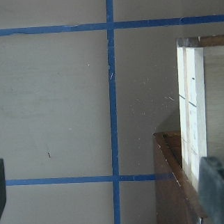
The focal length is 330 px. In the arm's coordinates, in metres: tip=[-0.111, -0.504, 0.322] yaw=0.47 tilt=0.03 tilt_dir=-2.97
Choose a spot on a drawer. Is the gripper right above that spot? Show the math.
Drawer: at (190, 104)
Going straight down, the gripper lands at: (96, 64)
Error right in the picture ≈ 0.090 m
Error up in the picture ≈ -0.017 m
Picture right, in the arm's axes = (cos(yaw), sin(yaw)) = (cos(0.47), sin(0.47)) = (0.892, 0.453)
Picture up, in the arm's axes = (-sin(yaw), cos(yaw)) = (-0.453, 0.892)
Move = error right · picture right + error up · picture up = 0.090 · (0.892, 0.453) + (-0.017) · (-0.453, 0.892) = (0.088, 0.026) m
Goal = tip + move = (-0.111, -0.504) + (0.088, 0.026) = (-0.023, -0.478) m
Length of the move = √(0.088² + 0.026²) = 0.092 m
Lined up (within 0.02 m)? 0.092 ≥ 0.02, so no
